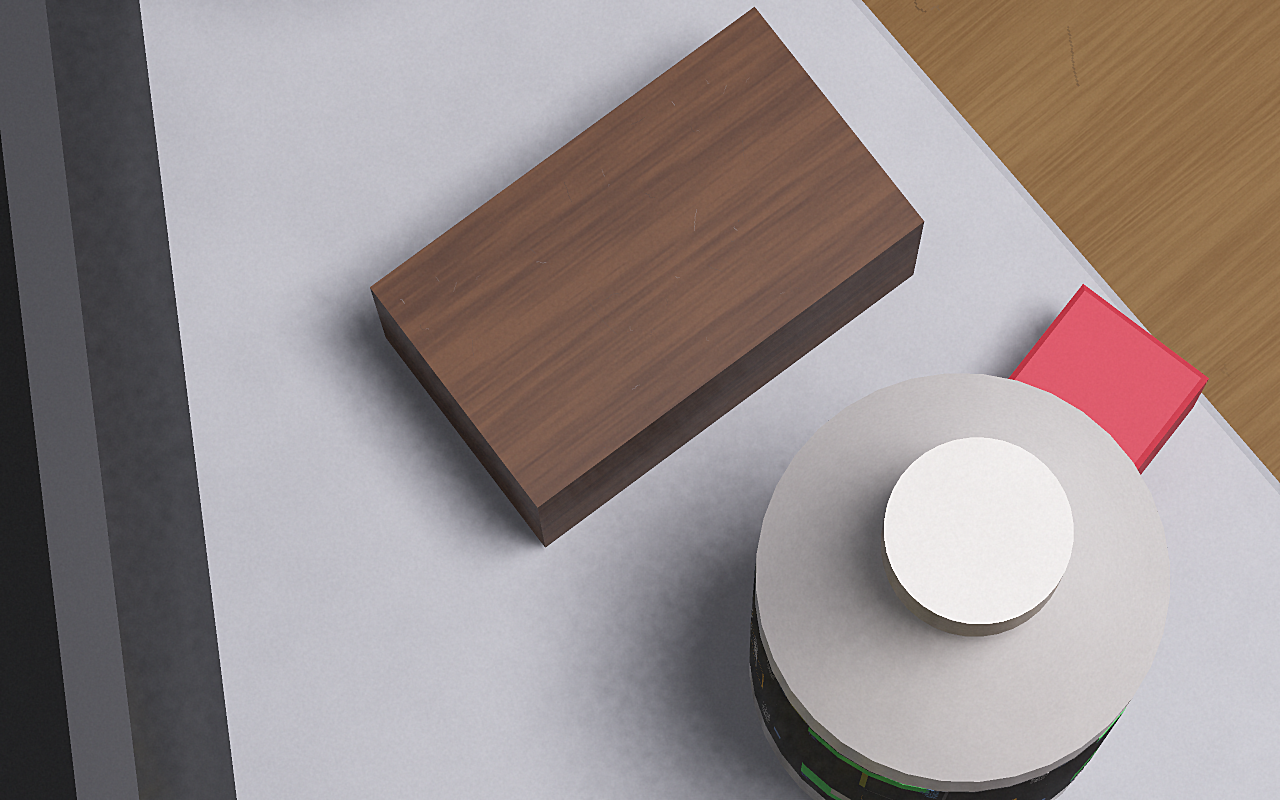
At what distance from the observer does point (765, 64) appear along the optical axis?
82.8 centimetres

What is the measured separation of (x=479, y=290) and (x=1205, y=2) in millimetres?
914

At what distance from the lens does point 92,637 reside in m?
0.679

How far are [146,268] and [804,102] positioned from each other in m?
0.124

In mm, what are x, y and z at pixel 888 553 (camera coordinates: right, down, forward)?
(39, 24, 708)

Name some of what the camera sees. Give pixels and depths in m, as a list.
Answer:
- bottle (953, 595): 0.707 m

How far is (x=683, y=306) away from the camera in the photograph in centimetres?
81.9

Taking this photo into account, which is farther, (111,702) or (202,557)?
(202,557)

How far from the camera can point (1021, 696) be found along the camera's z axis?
733mm

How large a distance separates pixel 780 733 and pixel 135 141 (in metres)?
0.160

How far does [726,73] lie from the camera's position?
0.828 metres

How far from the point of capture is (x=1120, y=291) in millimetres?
1670

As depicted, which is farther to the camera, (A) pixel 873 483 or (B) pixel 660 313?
(B) pixel 660 313

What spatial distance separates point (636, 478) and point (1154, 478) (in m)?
0.099

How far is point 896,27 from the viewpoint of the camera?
169.2cm

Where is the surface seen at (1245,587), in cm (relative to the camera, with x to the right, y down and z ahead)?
(11.5, 3.6, 85.0)

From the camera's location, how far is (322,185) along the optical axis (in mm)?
869

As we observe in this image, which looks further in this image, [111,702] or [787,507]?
[787,507]
